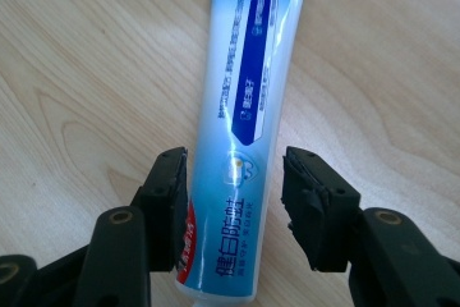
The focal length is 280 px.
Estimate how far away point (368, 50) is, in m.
0.160
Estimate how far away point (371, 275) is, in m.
0.063
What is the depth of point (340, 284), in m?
0.143
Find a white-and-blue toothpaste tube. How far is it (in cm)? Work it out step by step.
Pixel: (252, 23)
Edges: (197, 146), (273, 155)
Apparent size = √((273 - 197)² + (155 - 146)²) = 77 px
Physical size ≈ 3.6 cm
Distance from the camera = focal length · physical size / apparent size = 280 · 3.6 / 77 = 13.1 cm
